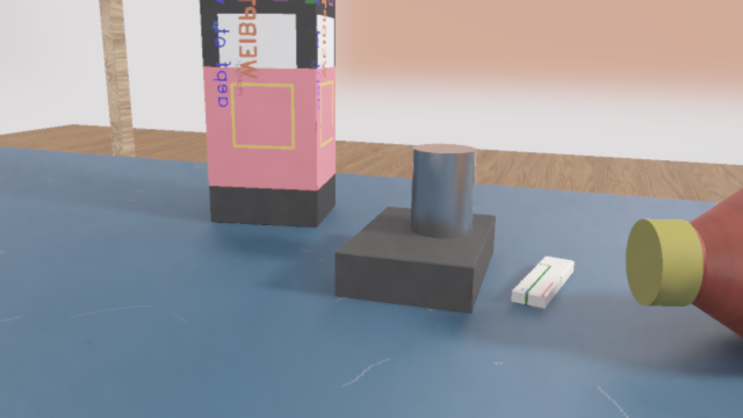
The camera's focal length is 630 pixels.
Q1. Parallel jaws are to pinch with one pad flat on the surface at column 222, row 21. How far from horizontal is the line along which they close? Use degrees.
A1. 0

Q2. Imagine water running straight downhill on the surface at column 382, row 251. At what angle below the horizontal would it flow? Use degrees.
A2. 1

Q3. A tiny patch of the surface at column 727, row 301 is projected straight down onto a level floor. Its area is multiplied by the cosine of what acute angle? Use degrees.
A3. 67

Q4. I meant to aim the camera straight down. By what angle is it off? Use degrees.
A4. 76

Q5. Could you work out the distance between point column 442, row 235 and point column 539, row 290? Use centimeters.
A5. 4.9

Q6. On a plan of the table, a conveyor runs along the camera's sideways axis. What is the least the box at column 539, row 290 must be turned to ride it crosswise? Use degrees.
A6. 30

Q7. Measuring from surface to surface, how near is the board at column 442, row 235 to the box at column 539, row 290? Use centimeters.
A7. 1.4

